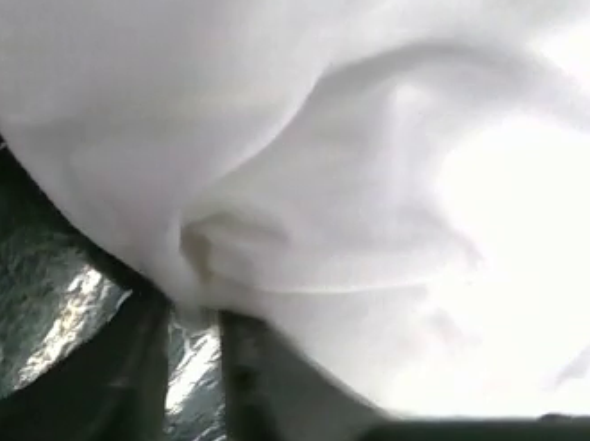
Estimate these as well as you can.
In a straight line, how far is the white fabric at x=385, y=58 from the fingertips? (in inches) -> Roughly 2.5 inches.
